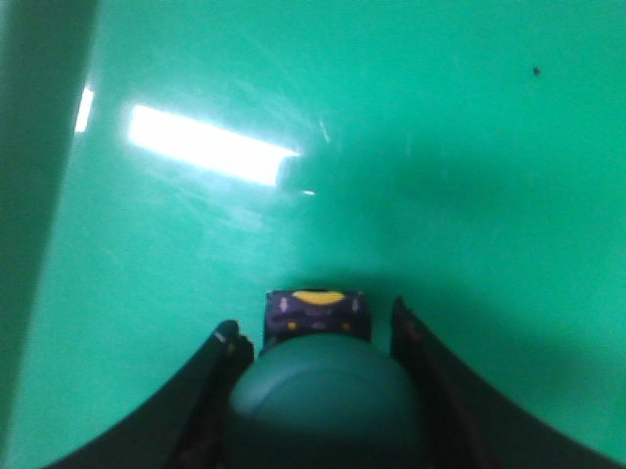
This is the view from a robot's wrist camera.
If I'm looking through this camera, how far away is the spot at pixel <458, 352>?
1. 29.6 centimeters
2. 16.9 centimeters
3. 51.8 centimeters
2. 16.9 centimeters
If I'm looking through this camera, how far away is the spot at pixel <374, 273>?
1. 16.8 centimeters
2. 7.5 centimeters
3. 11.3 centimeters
1. 16.8 centimeters
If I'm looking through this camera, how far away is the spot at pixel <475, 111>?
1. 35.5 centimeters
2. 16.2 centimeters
2. 16.2 centimeters
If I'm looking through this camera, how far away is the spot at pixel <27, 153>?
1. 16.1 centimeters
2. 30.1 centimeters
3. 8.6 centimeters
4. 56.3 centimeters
1. 16.1 centimeters
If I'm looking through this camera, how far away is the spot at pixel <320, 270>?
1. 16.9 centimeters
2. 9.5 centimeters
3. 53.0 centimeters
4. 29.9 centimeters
1. 16.9 centimeters
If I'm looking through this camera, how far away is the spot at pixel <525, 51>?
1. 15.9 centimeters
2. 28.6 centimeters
1. 15.9 centimeters
